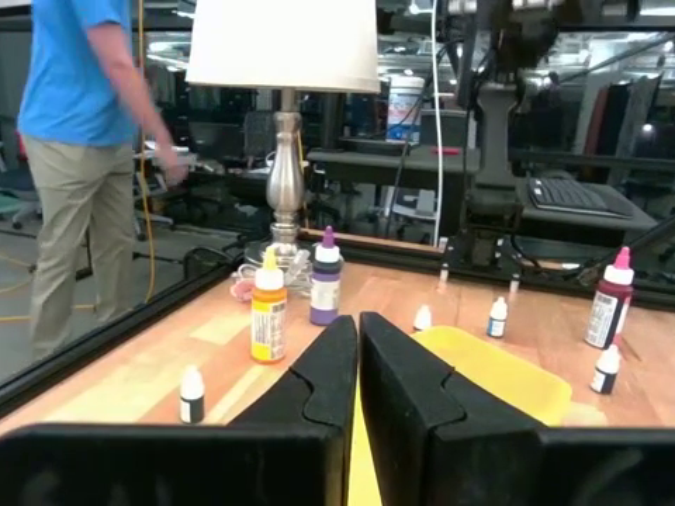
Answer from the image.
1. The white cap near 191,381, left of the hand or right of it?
Left.
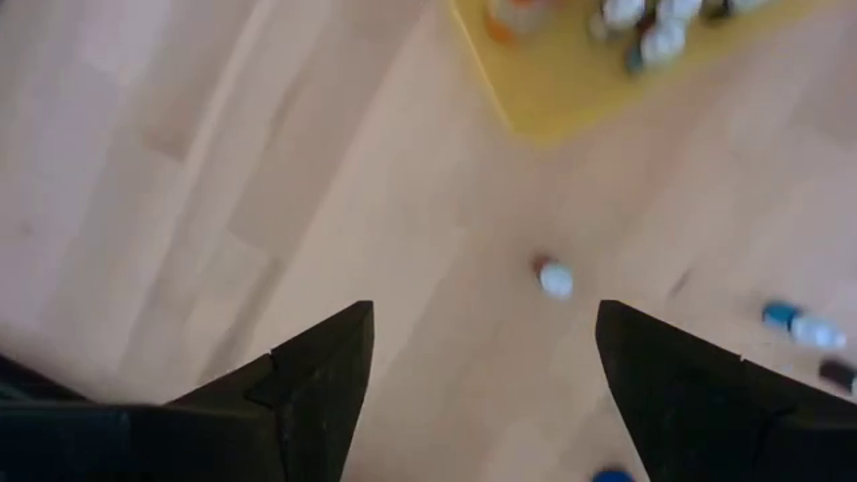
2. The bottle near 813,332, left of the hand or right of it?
Right.
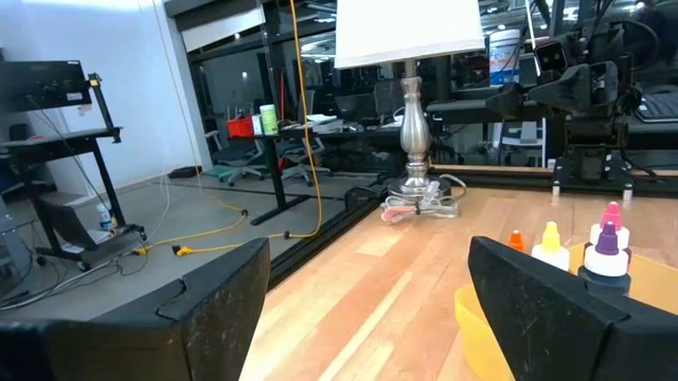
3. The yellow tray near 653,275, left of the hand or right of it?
Right.
